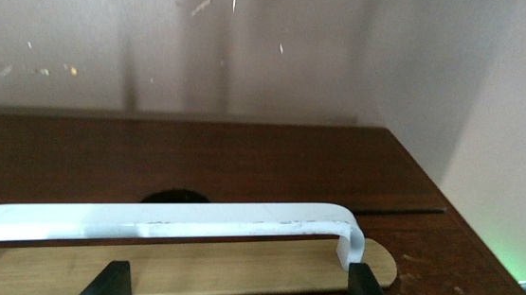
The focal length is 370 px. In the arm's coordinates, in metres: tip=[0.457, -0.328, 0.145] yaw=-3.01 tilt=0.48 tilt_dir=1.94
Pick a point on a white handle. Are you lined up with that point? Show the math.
White handle: pixel (32, 221)
Where the gripper would land: (241, 272)
Error right in the picture ≈ -0.078 m
Error up in the picture ≈ 0.039 m
Picture right, in the arm's axes = (cos(yaw), sin(yaw)) = (cos(-3.01), sin(-3.01)) = (-0.991, -0.131)
Picture up, in the arm's axes = (-sin(yaw), cos(yaw)) = (0.131, -0.991)
Move = error right · picture right + error up · picture up = -0.078 · (-0.991, -0.131) + 0.039 · (0.131, -0.991) = (0.082, -0.028) m
New position = tip + move = (0.457, -0.328) + (0.082, -0.028) = (0.539, -0.356) m
Length of the move = √(0.082² + (-0.028)²) = 0.087 m
Lined up (within 0.02 m)? 0.087 ≥ 0.02, so no
